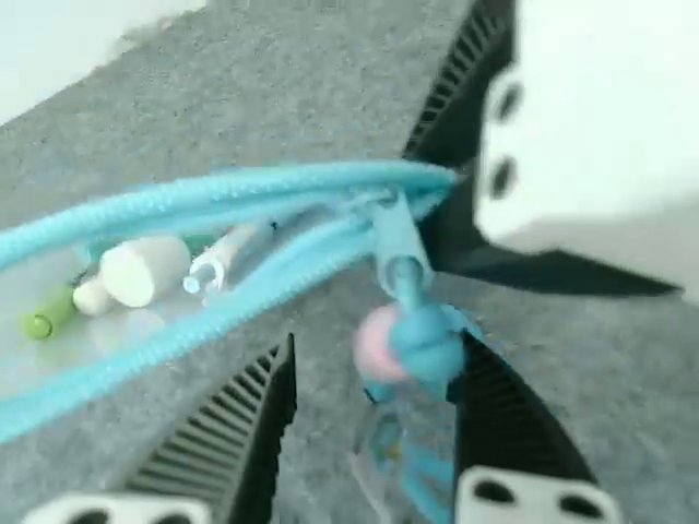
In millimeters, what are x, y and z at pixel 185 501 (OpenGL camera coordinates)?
(-24, -36, -75)

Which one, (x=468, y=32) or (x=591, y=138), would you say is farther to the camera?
(x=468, y=32)

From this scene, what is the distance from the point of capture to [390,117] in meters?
0.265

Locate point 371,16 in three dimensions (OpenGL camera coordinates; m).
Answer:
(0.015, 0.150, -0.301)

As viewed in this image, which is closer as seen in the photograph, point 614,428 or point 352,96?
point 614,428

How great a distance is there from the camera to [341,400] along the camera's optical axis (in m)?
0.209

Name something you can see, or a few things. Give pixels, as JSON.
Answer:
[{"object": "pouch", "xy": [218, 197]}, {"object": "stationery", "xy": [142, 272]}]

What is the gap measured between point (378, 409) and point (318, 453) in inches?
1.20

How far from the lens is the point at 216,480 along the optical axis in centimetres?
8.0

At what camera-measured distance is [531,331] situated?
20.1cm

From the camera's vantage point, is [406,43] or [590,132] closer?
[590,132]

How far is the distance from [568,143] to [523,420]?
5.2 cm

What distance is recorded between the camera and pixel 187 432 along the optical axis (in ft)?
0.299

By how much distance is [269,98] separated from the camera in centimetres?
29.4

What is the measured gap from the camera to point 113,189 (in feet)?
0.967

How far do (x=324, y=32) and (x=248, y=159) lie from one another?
3.87 inches

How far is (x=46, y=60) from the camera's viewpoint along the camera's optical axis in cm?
32.9

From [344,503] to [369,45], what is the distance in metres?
0.243
